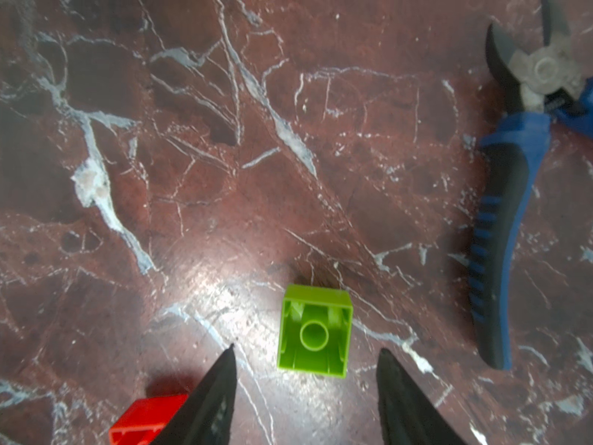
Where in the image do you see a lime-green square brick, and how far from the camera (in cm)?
[315,330], 11.9 cm

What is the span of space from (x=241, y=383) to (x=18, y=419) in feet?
0.460

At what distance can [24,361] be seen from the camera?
15.5 cm

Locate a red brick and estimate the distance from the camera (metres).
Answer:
[143, 419], 0.130 metres

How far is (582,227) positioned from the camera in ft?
0.395

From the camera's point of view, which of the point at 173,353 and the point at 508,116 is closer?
the point at 508,116

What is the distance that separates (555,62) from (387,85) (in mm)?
67

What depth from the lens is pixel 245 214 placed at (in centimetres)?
13.6

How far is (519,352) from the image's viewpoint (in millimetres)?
129

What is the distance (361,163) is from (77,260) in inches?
6.55

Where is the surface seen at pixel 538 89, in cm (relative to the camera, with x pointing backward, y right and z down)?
(-10.1, 10.3, -5.3)

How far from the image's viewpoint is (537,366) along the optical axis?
0.421 feet

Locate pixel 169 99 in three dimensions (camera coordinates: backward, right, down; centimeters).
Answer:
(-13.4, -6.7, -6.1)

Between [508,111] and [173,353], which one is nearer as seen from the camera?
[508,111]

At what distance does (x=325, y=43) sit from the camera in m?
0.124

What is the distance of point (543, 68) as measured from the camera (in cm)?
10.0

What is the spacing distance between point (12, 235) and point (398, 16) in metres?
0.238

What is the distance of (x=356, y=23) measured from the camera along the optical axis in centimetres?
12.2
